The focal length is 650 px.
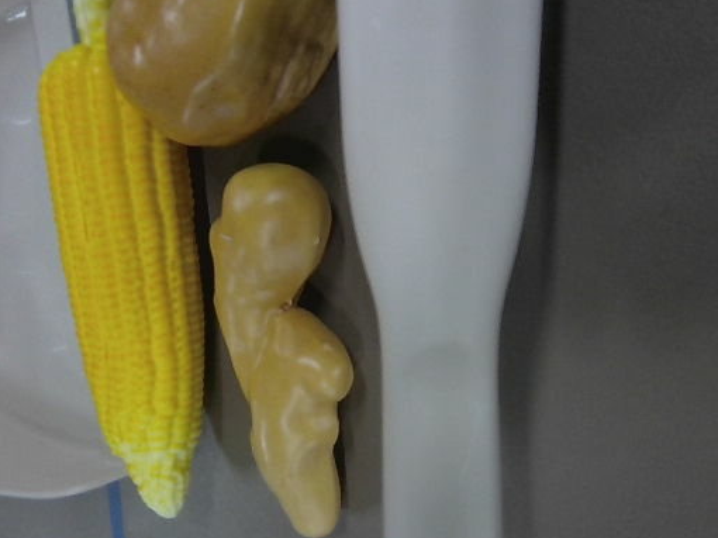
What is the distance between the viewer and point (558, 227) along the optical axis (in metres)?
0.183

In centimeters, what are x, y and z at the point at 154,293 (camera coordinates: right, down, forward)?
(-7.5, 0.9, 24.2)

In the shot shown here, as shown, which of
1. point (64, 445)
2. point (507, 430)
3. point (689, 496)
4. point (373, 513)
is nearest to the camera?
point (689, 496)

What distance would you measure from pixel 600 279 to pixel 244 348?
121 millimetres

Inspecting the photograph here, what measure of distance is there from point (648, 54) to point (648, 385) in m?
0.087

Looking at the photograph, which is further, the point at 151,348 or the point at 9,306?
the point at 9,306

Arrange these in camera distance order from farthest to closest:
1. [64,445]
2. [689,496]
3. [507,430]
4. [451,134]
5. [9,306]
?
[9,306] > [64,445] > [507,430] > [689,496] > [451,134]

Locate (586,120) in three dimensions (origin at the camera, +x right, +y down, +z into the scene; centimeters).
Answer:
(6.1, -4.0, 17.3)

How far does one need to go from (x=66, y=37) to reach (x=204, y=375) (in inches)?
6.15

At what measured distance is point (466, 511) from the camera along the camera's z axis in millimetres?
124

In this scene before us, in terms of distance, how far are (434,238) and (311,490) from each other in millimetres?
139

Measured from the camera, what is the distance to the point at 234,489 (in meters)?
0.281

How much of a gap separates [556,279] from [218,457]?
0.563ft

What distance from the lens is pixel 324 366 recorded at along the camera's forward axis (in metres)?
0.215

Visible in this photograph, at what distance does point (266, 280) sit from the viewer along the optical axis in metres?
0.218

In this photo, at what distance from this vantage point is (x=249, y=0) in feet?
0.580

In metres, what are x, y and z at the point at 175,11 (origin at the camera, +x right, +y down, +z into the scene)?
(-0.052, -0.072, 0.186)

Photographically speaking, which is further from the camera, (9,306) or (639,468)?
(9,306)

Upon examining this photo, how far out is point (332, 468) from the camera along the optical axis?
0.233 metres

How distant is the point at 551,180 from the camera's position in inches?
7.14

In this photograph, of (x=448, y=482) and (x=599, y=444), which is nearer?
(x=448, y=482)

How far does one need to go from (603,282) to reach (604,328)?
1.3cm

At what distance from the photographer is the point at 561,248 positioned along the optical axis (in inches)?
7.21
